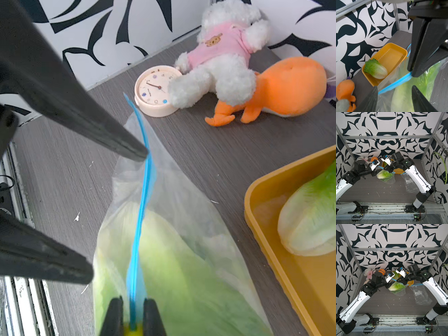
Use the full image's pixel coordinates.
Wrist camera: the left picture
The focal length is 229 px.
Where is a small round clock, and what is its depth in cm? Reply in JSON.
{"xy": [156, 91], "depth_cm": 55.7}
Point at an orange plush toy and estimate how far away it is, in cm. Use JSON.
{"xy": [283, 87], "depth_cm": 43.3}
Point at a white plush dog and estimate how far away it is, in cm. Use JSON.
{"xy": [223, 63], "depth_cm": 47.1}
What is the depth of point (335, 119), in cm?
47.7
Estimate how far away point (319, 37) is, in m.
0.47
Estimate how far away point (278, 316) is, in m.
0.37
